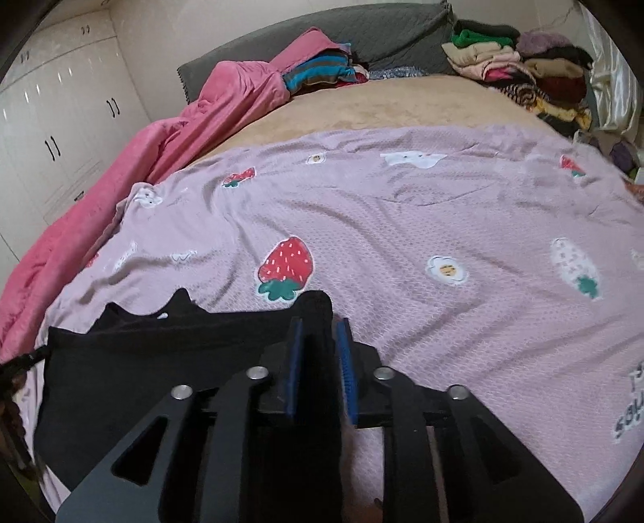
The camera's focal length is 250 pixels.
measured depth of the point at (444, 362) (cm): 13.0
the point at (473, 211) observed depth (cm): 21.0
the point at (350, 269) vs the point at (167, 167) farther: point at (167, 167)
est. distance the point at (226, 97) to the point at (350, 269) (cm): 100.3
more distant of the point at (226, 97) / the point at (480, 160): point at (226, 97)
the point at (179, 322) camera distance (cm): 18.4
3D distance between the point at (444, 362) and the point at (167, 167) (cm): 85.9
